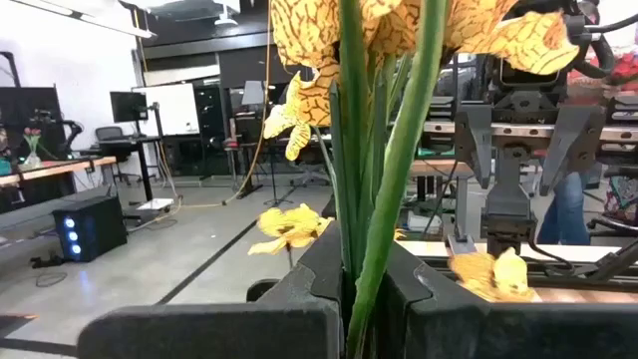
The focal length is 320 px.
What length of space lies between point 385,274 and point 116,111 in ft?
12.79

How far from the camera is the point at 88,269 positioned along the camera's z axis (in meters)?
2.73

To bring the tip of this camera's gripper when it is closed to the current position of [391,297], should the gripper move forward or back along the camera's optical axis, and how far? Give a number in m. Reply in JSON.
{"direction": "back", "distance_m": 0.044}

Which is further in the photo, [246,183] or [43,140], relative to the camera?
[246,183]

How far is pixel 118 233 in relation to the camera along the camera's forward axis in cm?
316.2

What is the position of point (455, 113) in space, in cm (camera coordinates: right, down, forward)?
(12.7, -6.7, 30.9)

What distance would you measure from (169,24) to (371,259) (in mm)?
5583

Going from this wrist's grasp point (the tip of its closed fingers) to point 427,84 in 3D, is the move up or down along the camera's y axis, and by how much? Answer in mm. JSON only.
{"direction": "up", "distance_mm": 38}

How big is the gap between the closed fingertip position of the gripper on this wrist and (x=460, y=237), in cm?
72.8

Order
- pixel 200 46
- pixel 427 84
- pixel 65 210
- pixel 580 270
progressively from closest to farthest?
pixel 427 84 < pixel 580 270 < pixel 65 210 < pixel 200 46

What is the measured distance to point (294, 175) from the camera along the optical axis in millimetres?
4833

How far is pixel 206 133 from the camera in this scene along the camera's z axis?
4.97 metres

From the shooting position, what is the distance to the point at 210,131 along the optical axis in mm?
4955

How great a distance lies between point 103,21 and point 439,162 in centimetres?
410.3

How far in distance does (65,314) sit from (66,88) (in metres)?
2.86

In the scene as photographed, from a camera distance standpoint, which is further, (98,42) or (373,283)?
(98,42)

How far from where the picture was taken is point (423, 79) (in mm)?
61

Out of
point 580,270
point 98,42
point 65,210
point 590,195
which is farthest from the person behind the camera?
point 98,42

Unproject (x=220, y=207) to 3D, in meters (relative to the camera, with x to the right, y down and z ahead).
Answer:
(-1.303, 0.323, 4.142)

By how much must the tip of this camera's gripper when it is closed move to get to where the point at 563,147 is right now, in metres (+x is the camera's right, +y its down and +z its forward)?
(0.174, -0.046, 0.134)

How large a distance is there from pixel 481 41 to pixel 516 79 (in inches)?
9.57

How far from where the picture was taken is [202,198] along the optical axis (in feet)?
14.74

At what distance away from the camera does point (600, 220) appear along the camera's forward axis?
270.7 cm

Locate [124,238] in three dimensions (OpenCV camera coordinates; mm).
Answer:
(-1997, 565, 3227)

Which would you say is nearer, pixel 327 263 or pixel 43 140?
pixel 327 263

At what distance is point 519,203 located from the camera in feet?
1.86

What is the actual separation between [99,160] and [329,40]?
3714mm
